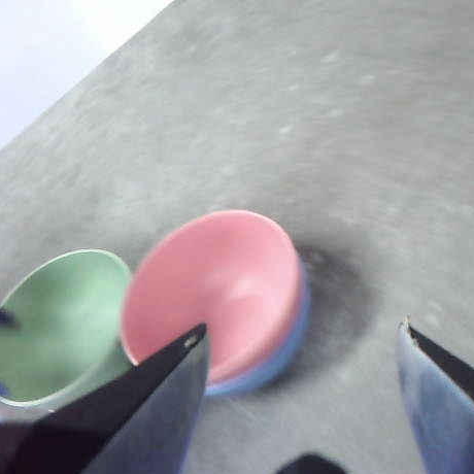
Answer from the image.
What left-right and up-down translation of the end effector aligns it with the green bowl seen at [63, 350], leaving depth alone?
24.6 centimetres left and 20.1 centimetres down, roughly.
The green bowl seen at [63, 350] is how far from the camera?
I'd say 47.8 centimetres.
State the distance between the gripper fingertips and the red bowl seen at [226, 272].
31.1 centimetres in a straight line.
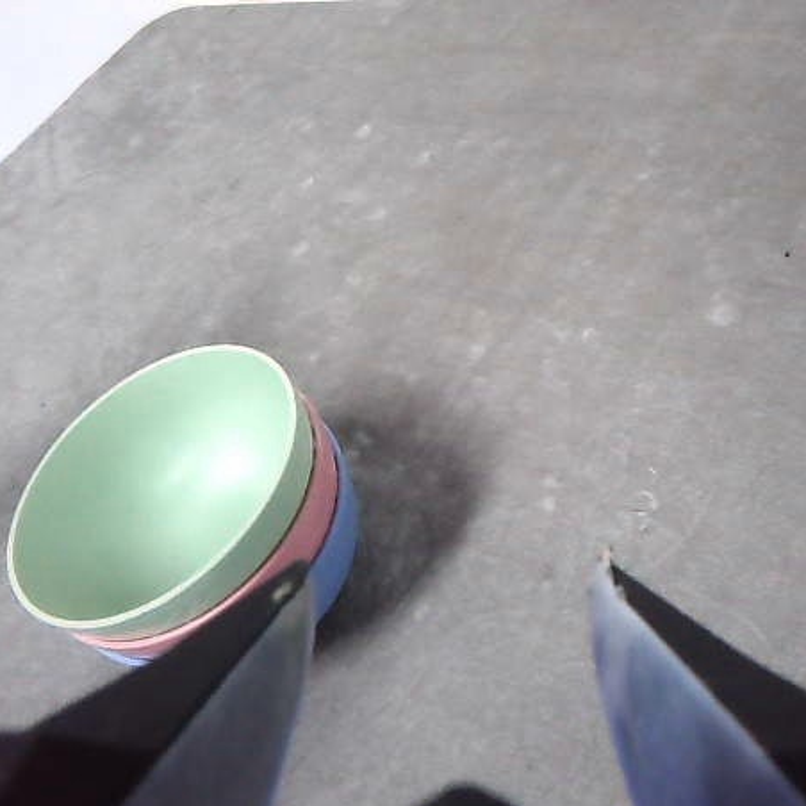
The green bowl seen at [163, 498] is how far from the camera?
I'd say 44.3 centimetres.
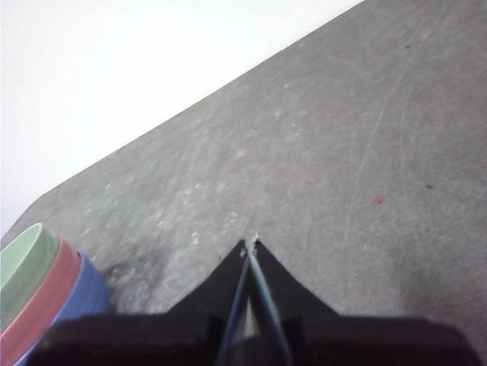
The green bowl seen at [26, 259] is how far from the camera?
I'd say 28.1 centimetres.
